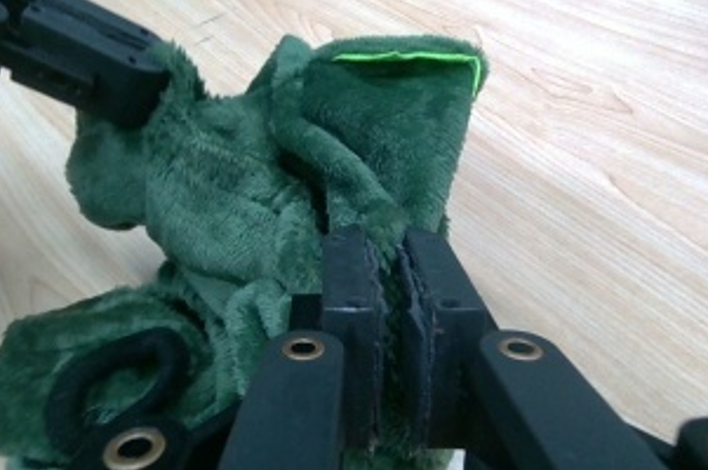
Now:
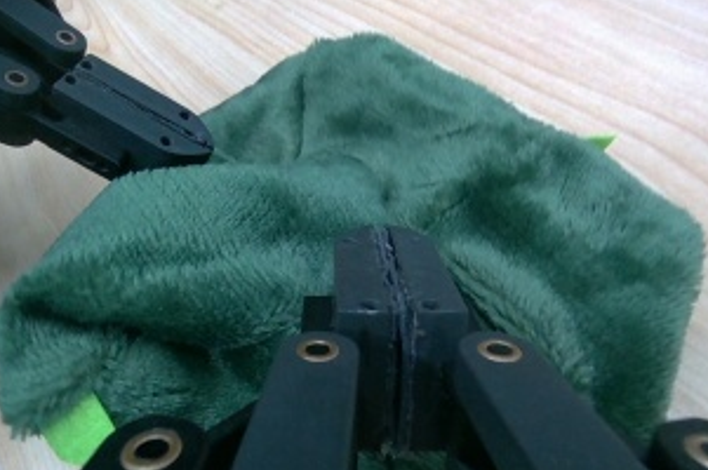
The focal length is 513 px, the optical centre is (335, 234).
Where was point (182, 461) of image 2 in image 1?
on the gripper
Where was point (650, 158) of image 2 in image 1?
hidden
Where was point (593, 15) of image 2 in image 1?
hidden
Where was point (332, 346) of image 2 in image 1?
on the gripper
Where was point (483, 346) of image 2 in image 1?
on the gripper
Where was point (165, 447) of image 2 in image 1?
on the gripper
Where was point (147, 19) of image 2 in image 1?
out of view
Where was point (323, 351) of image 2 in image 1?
on the gripper
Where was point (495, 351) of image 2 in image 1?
on the gripper
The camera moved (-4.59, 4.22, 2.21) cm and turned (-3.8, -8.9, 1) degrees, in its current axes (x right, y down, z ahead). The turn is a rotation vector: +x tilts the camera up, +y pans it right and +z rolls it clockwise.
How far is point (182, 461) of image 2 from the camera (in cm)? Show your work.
Same point in image 1: it moves with the camera, so can't triangulate
Depth by eye ≈ 5.1 cm
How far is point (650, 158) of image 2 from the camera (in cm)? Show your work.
Same point in image 1: hidden, so can't triangulate
Depth by eye ≈ 18.1 cm
